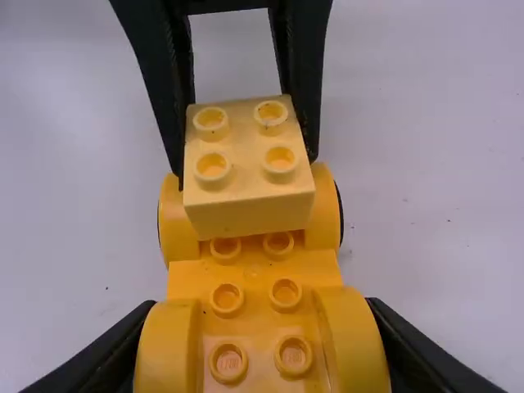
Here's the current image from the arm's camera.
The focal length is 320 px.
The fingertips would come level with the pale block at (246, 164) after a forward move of 0.4 inches.
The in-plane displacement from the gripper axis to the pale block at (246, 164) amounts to 0.2 inches left and 1.7 inches up.
